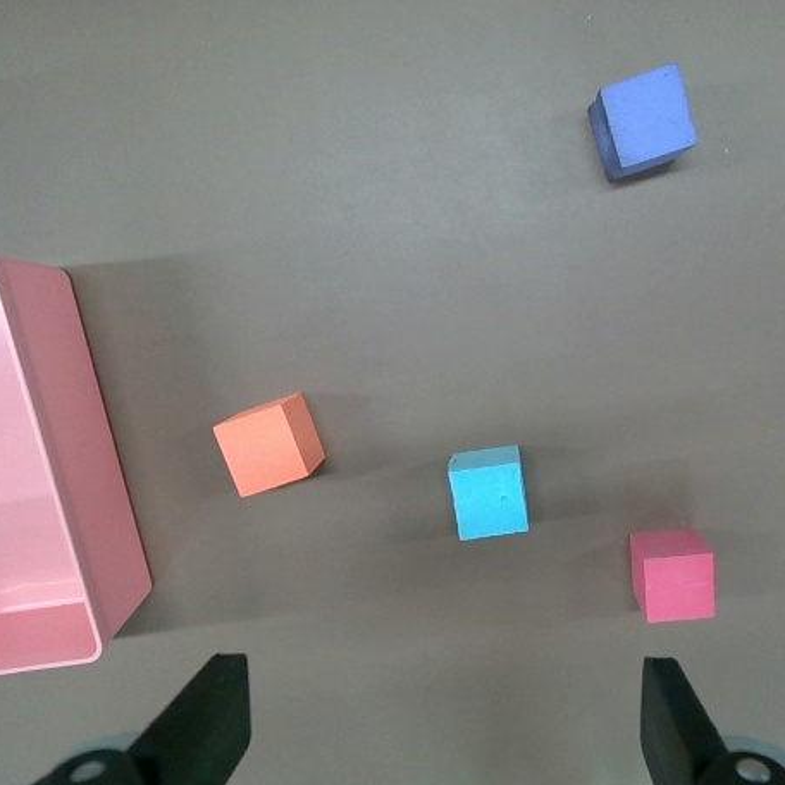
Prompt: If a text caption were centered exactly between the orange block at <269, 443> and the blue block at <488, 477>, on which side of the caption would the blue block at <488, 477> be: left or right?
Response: Right.

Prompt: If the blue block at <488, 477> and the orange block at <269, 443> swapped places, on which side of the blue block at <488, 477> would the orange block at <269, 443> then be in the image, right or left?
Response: Right.

